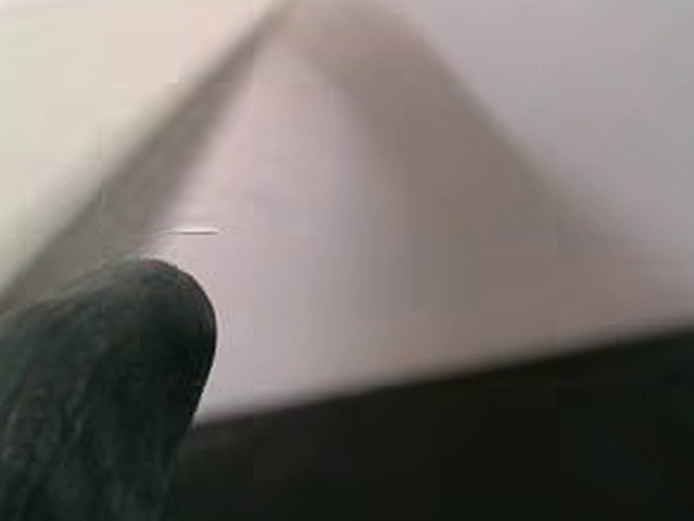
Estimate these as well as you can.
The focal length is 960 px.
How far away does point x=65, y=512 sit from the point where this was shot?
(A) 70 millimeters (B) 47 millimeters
A
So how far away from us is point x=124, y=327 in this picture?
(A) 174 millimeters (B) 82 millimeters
B
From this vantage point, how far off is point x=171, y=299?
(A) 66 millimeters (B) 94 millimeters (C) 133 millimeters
B
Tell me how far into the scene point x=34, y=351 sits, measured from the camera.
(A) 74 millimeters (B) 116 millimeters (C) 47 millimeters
A
